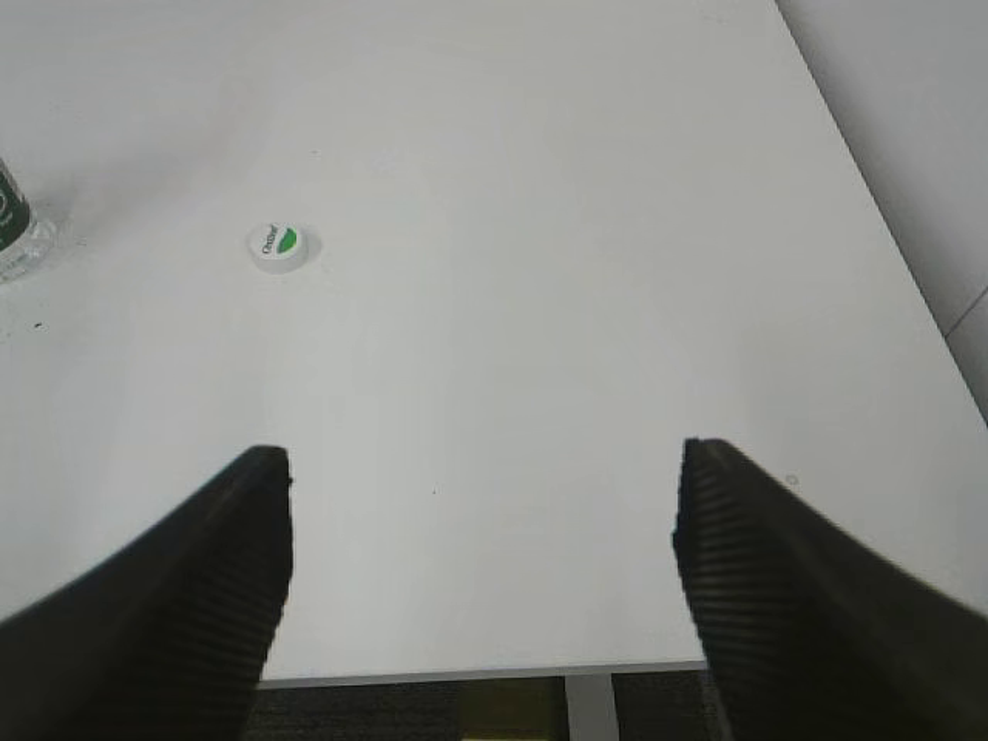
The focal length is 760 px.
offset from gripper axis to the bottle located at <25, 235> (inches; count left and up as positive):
9.8, -1.8
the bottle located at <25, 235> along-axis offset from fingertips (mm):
311
